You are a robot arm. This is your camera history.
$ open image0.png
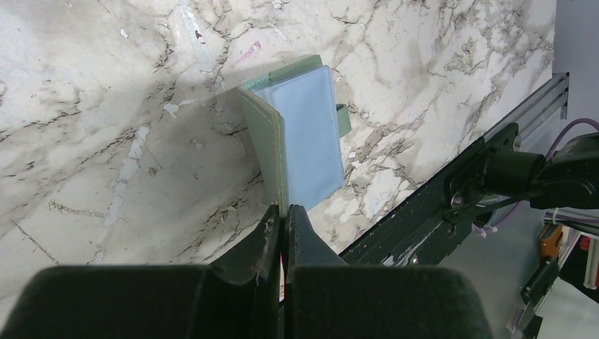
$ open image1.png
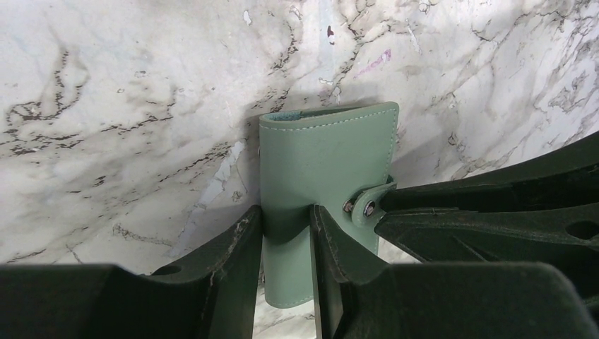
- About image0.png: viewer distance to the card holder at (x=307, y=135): 21.4 centimeters
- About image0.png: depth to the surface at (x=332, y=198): 27.1 centimeters
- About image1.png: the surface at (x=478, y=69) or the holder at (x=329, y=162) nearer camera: The holder at (x=329, y=162)
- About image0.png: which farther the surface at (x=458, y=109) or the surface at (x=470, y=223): The surface at (x=470, y=223)
